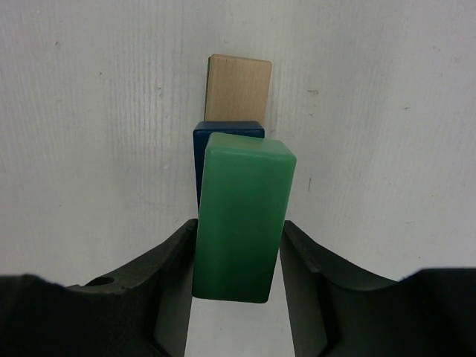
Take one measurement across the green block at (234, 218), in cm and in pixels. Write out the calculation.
Real size ≈ 3.0 cm
Opposite edges: (199, 214), (282, 224)
Size in the image = √((282 - 199)² + (224 - 214)²) = 84 px
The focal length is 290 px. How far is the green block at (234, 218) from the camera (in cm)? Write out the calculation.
Depth = focal length · real size / size in the image = 290 · 3.0 / 84 = 10.4 cm
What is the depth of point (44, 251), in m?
0.210
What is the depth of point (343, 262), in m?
0.088
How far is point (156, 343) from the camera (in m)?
0.070
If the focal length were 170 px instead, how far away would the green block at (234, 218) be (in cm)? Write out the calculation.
Depth = focal length · real size / size in the image = 170 · 3.0 / 84 = 6.1 cm
